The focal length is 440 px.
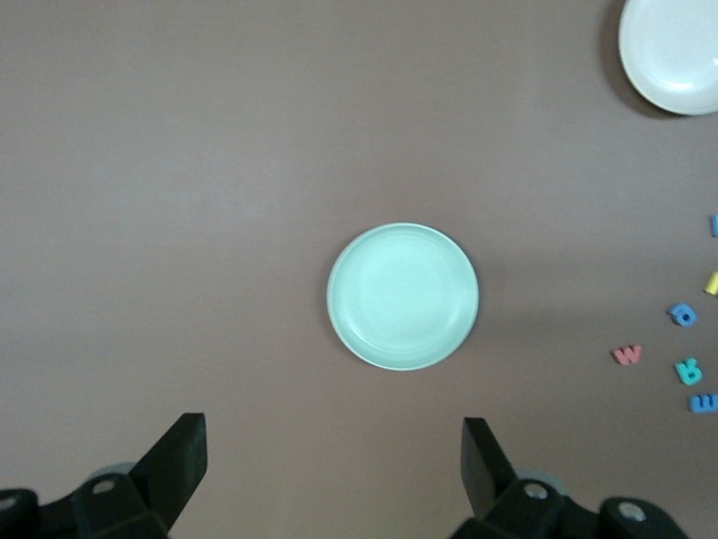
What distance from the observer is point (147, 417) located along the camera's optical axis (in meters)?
0.63

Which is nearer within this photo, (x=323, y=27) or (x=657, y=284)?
(x=323, y=27)

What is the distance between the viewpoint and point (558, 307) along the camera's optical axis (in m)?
0.61

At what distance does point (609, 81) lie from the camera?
57.3 centimetres

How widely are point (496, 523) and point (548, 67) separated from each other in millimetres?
620

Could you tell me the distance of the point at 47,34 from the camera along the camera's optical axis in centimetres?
56.6

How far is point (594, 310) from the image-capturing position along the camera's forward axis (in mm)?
610

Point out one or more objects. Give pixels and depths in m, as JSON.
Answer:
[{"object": "green plate", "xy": [403, 295], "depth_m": 0.601}]

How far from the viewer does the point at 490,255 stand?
600 millimetres

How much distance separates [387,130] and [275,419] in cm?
43.5

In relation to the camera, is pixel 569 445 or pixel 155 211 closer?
pixel 155 211

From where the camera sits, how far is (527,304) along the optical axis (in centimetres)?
60.9

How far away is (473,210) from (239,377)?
0.41 meters

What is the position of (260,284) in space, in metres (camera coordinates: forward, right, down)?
(0.605, -0.141, 0.014)

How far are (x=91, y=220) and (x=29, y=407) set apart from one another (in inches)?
11.43

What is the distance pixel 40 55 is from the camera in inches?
22.40

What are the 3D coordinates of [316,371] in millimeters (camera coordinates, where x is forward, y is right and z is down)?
(620, -65, 138)
